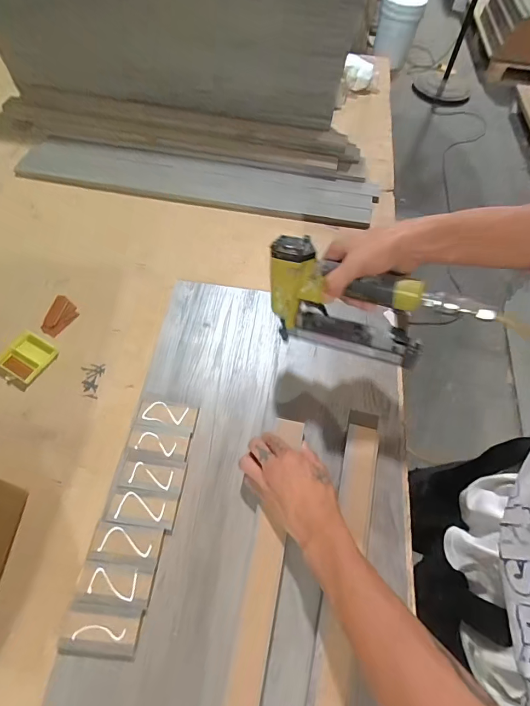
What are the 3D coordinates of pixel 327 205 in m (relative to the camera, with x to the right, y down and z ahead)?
(0.126, -0.296, 0.759)

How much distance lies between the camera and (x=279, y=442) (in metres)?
0.455

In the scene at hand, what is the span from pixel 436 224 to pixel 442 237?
0.055ft

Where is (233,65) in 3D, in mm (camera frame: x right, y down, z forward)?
(-67, -615, 809)

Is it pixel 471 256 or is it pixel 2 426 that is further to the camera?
pixel 2 426

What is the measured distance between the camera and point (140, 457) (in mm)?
486

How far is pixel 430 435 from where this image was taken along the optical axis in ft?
5.047

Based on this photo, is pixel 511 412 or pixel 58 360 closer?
pixel 58 360

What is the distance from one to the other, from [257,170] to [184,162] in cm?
15.9

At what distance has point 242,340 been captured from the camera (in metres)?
0.592

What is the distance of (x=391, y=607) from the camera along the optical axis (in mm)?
308

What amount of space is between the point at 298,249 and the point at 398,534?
35.8cm

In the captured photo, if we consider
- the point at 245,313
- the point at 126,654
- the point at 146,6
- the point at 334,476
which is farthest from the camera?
the point at 146,6

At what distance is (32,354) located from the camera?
565 millimetres

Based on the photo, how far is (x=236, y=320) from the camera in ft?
2.001

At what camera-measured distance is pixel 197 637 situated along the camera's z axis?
41.3cm

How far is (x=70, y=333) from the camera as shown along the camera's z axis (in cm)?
59.3

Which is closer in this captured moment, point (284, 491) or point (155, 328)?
point (284, 491)

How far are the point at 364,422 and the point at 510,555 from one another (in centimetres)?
22.3

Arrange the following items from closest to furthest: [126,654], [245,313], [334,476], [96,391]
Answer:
[126,654] < [334,476] < [96,391] < [245,313]

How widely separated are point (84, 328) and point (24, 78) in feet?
2.312

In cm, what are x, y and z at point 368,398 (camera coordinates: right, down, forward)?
(14.9, 6.6, 54.2)

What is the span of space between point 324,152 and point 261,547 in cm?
75.5
